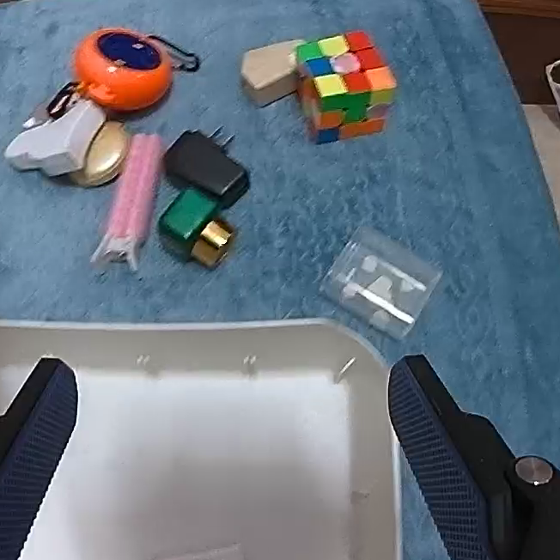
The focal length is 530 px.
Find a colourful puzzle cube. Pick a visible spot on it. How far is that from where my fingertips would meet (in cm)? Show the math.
Where the fingertips would meet: pixel (240, 371), depth: about 12.9 cm
Colourful puzzle cube: pixel (348, 89), depth: about 33.5 cm
Forward = object depth - fingertip depth = 33.5 - 12.9 = 20.6 cm
Right of the fingertips: about 7.3 cm
Down from the fingertips: about -12.5 cm
Total distance = sqrt(forward^2 + right^2 + down^2) = sqrt(20.6^2 + 7.3^2 + (-12.5)^2) = 25.2 cm
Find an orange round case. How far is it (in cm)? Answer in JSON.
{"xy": [124, 70], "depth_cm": 36.5}
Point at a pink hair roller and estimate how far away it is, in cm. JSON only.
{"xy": [129, 221], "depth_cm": 34.1}
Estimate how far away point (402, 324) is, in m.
0.311
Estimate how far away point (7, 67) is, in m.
0.451
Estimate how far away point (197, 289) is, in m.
0.337
